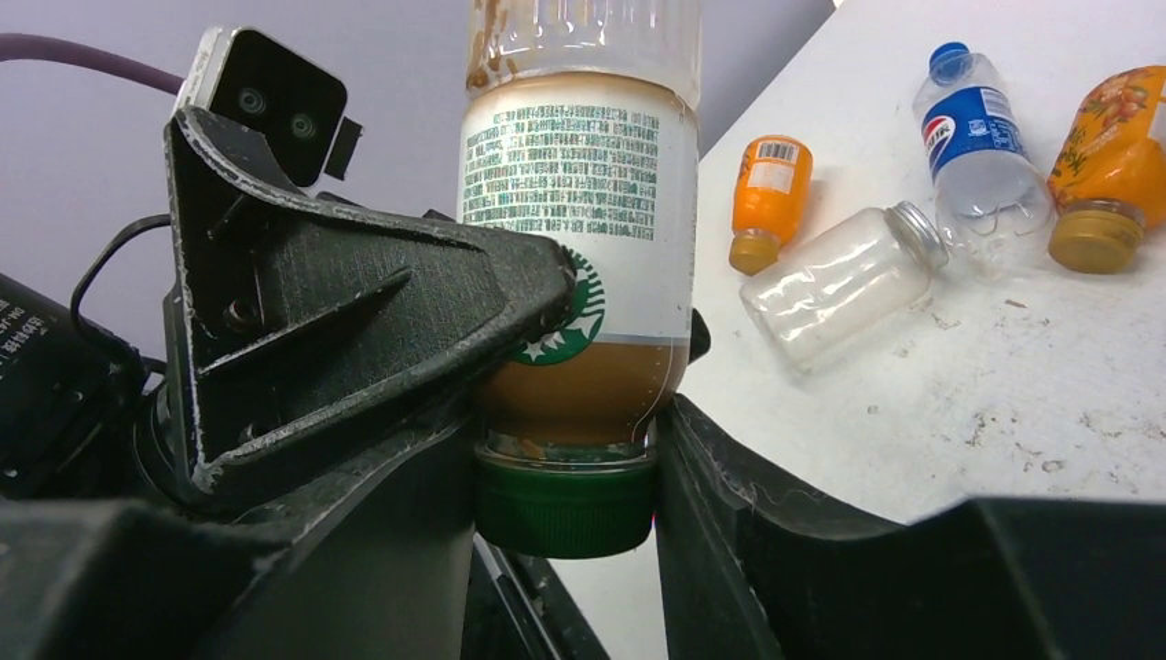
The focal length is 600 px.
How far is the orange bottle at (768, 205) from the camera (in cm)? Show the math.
True size ≈ 5.8 cm
Edge pixels: (735, 199), (802, 212)
Size in the image = √((802 - 735)² + (212 - 199)²) = 68 px
Distance = focal length · true size / size in the image = 600 · 5.8 / 68 = 51.2 cm
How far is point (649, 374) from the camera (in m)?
0.11
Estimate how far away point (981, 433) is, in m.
0.34
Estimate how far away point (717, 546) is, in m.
0.08
